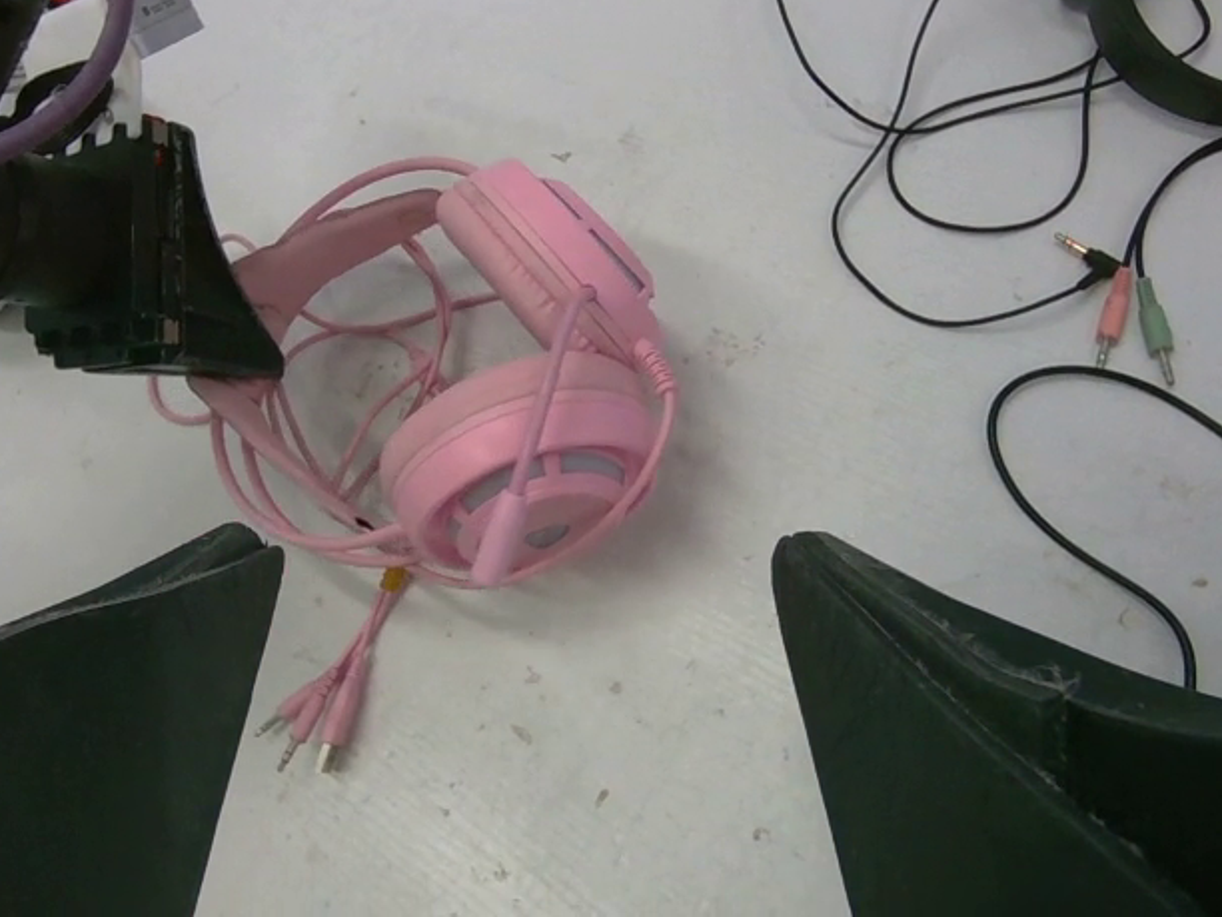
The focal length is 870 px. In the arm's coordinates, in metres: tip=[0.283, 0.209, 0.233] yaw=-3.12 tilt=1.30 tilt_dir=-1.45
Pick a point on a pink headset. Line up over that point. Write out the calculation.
Pink headset: pixel (524, 448)
Spot straight below the gripper: (707, 696)
Gap right in the picture ~ -0.044 m
Gap up in the picture ~ 0.074 m
Picture right, in the arm's axes = (cos(yaw), sin(yaw)) = (cos(-3.12), sin(-3.12)) = (-1.000, -0.022)
Picture up, in the arm's axes = (-sin(yaw), cos(yaw)) = (0.022, -1.000)
Move = gap right * picture right + gap up * picture up = -0.044 * (-1.000, -0.022) + 0.074 * (0.022, -1.000) = (0.046, -0.073) m
Goal = tip + move = (0.283, 0.209) + (0.046, -0.073) = (0.329, 0.136) m
Length of the move = sqrt(0.046**2 + (-0.073)**2) = 0.086 m
Lined up before moving (within 0.02 m)? 0.086 >= 0.02, so no
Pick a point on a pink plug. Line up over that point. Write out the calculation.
Pink plug: pixel (1113, 322)
Spot straight below the gripper: (707, 696)
Gap right in the picture ~ 0.176 m
Gap up in the picture ~ 0.140 m
Picture right, in the arm's axes = (cos(yaw), sin(yaw)) = (cos(-3.12), sin(-3.12)) = (-1.000, -0.022)
Picture up, in the arm's axes = (-sin(yaw), cos(yaw)) = (0.022, -1.000)
Move = gap right * picture right + gap up * picture up = 0.176 * (-1.000, -0.022) + 0.140 * (0.022, -1.000) = (-0.173, -0.144) m
Goal = tip + move = (0.283, 0.209) + (-0.173, -0.144) = (0.110, 0.065) m
Length of the move = sqrt((-0.173)**2 + (-0.144)**2) = 0.225 m
Lined up before moving (within 0.02 m)? 0.225 >= 0.02, so no
